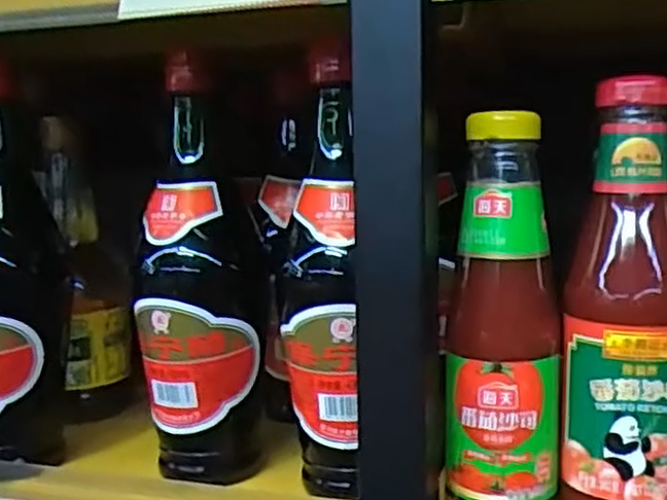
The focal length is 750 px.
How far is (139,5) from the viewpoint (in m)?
0.34

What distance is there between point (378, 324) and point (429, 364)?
29 mm

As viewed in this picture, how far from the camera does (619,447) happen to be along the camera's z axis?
0.32m

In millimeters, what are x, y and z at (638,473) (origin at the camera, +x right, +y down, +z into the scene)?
(129, 95, 312)

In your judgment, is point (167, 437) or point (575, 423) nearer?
point (575, 423)

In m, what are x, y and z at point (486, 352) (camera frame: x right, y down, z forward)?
(0.068, 0.045, 0.330)

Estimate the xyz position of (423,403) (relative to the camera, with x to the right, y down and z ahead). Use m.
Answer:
(0.038, 0.064, 0.313)

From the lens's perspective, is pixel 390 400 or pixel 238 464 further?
pixel 238 464

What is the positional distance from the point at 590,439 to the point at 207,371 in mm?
192

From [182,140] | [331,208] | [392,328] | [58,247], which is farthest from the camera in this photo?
[58,247]

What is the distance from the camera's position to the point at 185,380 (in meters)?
0.39

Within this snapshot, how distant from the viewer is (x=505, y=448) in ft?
1.07

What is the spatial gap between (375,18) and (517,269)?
0.12 meters

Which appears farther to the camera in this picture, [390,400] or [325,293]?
[325,293]

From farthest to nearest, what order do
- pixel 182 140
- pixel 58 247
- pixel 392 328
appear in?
pixel 58 247 → pixel 182 140 → pixel 392 328

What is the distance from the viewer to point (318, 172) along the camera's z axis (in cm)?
37.3

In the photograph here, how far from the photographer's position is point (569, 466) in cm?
33.6

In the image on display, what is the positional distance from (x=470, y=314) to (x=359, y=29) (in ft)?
0.43

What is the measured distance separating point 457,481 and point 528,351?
0.225ft

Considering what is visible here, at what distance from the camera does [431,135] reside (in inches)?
12.27

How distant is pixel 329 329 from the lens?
0.35 meters

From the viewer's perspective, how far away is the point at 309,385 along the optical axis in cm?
37.3

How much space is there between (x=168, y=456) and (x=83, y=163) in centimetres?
22.5
